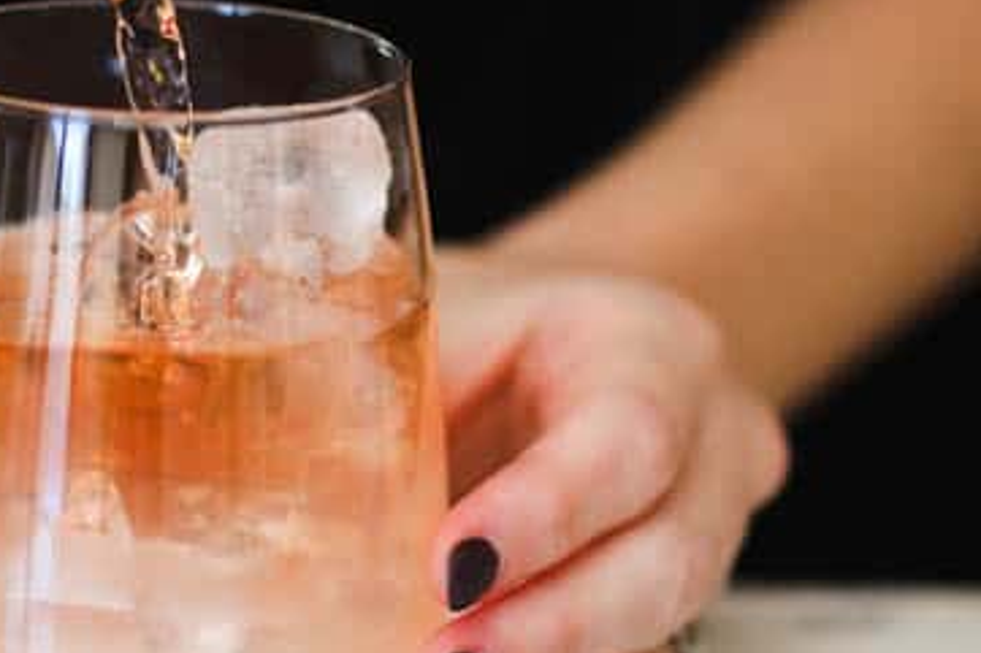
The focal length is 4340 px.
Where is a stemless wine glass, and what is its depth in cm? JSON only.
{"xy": [134, 464], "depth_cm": 60.1}
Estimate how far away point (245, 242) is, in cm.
61.5
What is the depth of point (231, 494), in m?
0.603
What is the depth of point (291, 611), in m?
0.607
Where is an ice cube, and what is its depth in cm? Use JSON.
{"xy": [291, 193], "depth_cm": 61.2}
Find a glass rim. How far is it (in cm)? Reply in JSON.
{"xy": [153, 117], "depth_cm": 60.2}
